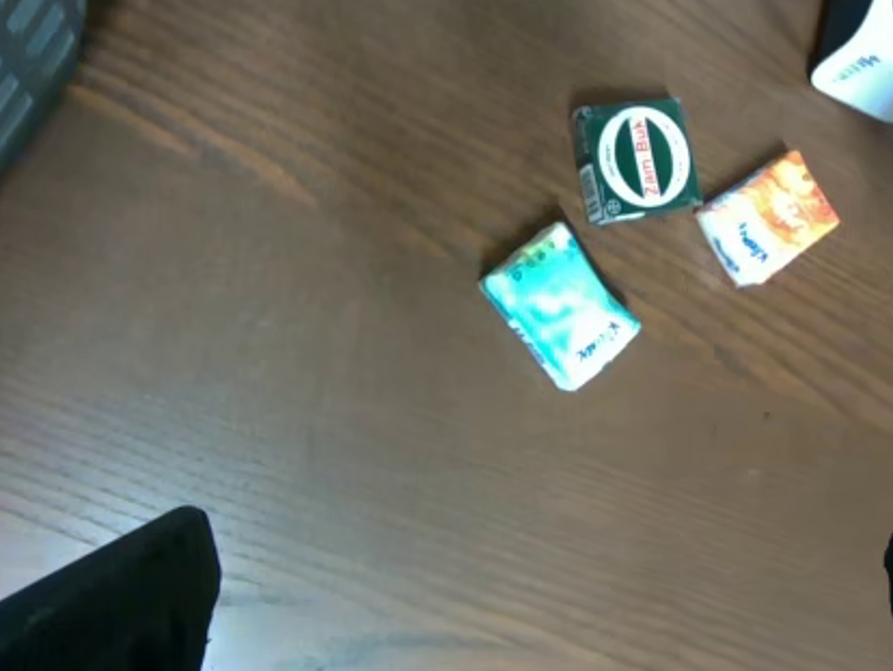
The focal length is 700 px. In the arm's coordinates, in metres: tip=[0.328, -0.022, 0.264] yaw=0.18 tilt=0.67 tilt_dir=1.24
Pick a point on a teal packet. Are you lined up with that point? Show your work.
Teal packet: at (553, 300)
Where the gripper would land, going straight down: (346, 426)
Offset right in the picture ≈ 0.097 m
Offset up in the picture ≈ 0.065 m
Picture right, in the arm's axes = (cos(yaw), sin(yaw)) = (cos(0.18), sin(0.18)) = (0.984, 0.179)
Picture up, in the arm's axes = (-sin(yaw), cos(yaw)) = (-0.179, 0.984)
Move = offset right × picture right + offset up × picture up = 0.097 × (0.984, 0.179) + 0.065 × (-0.179, 0.984) = (0.084, 0.081) m
Goal = tip + move = (0.328, -0.022) + (0.084, 0.081) = (0.412, 0.059) m
Length of the move = √(0.084² + 0.081²) = 0.117 m
Lined up (within 0.02 m)? 0.117 ≥ 0.02, so no
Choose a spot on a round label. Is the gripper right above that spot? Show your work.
Round label: at (643, 147)
Where the gripper would land, going straight down: (346, 426)
Offset right in the picture ≈ 0.151 m
Offset up in the picture ≈ 0.154 m
Picture right, in the arm's axes = (cos(yaw), sin(yaw)) = (cos(0.18), sin(0.18)) = (0.984, 0.179)
Picture up, in the arm's axes = (-sin(yaw), cos(yaw)) = (-0.179, 0.984)
Move = offset right × picture right + offset up × picture up = 0.151 × (0.984, 0.179) + 0.154 × (-0.179, 0.984) = (0.121, 0.179) m
Goal = tip + move = (0.328, -0.022) + (0.121, 0.179) = (0.449, 0.157) m
Length of the move = √(0.121² + 0.179²) = 0.216 m
Lined up (within 0.02 m)? 0.216 ≥ 0.02, so no
